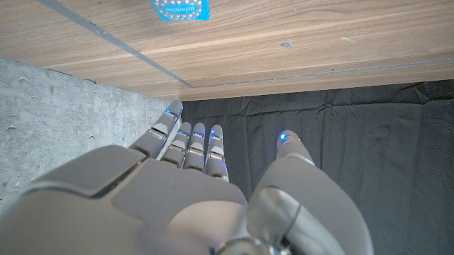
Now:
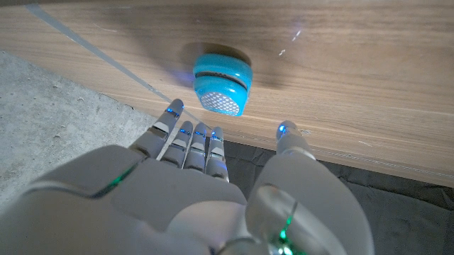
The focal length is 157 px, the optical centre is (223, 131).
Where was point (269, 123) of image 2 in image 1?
[246, 45]
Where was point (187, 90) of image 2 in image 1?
[141, 13]
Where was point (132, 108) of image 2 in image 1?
[94, 82]
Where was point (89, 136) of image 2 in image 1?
[54, 122]
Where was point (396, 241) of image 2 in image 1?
[379, 145]
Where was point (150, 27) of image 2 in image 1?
out of view
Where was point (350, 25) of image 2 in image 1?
out of view
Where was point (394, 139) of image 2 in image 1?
[378, 15]
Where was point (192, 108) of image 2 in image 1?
[158, 53]
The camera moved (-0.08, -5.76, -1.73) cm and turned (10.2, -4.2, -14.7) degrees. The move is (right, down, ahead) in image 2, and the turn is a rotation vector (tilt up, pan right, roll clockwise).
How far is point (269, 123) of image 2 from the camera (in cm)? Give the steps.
Same point in image 1: (246, 45)
Lens distortion: small, but non-square pixels can throw off triangulation
Estimated depth ≈ 30.7 cm
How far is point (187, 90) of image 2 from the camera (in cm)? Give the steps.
Same point in image 1: (141, 13)
Lens distortion: small, but non-square pixels can throw off triangulation
Estimated depth ≈ 23.4 cm
